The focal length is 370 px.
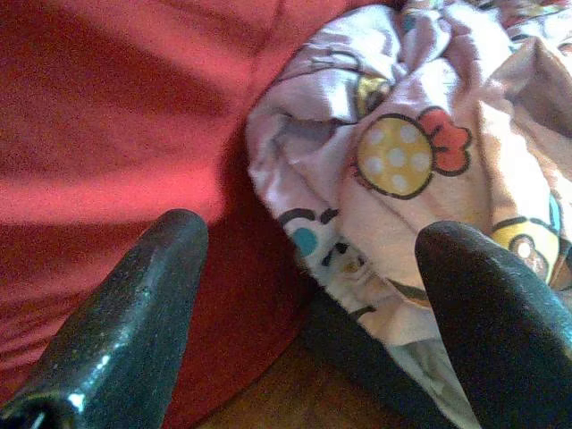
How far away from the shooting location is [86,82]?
13.5 cm

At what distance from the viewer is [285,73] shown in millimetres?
319

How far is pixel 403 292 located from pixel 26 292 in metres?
0.250

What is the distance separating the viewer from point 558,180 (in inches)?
9.96

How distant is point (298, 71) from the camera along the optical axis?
31.6 cm

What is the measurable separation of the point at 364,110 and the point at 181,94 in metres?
0.183

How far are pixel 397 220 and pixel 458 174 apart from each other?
0.056 m

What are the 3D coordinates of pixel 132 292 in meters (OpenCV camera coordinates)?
(-0.027, 0.014, 0.064)

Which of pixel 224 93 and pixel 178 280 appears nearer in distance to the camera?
pixel 178 280

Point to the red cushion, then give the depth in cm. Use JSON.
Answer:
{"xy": [117, 117], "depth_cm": 16.2}

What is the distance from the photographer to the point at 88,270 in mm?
223

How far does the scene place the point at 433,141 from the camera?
0.274 metres

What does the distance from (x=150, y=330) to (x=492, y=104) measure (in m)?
0.288

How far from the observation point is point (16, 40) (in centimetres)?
10.6

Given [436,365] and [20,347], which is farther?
[436,365]

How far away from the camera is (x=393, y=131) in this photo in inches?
11.28

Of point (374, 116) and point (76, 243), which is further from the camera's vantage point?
point (374, 116)

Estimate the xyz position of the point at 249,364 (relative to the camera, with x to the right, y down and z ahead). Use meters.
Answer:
(-0.057, 0.243, 0.579)
